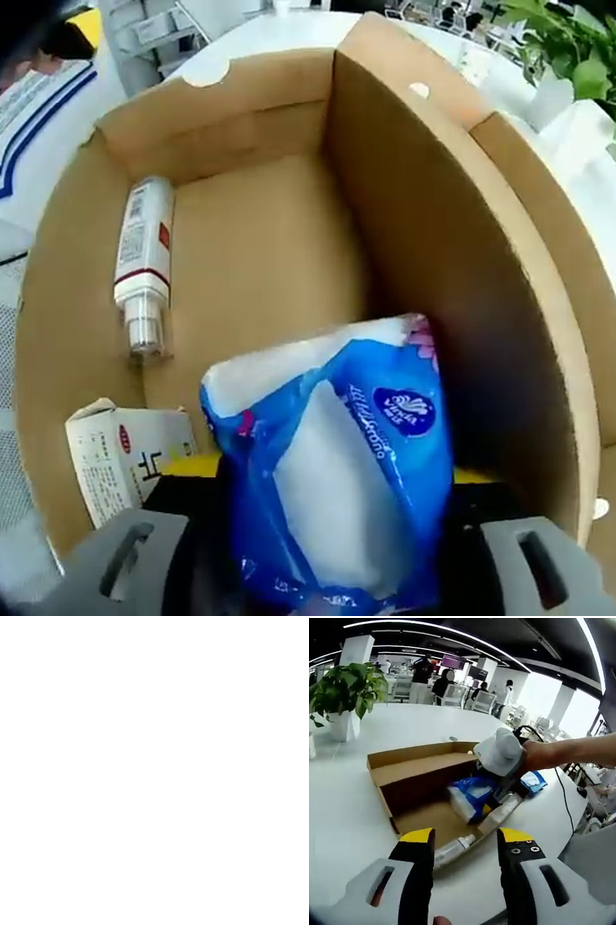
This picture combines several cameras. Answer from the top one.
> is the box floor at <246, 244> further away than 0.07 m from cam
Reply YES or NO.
YES
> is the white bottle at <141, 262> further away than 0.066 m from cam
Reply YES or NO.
YES
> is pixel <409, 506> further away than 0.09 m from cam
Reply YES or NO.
NO
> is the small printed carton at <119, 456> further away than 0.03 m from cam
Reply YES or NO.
YES
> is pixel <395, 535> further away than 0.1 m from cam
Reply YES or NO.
NO
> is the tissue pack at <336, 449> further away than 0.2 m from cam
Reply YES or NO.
NO
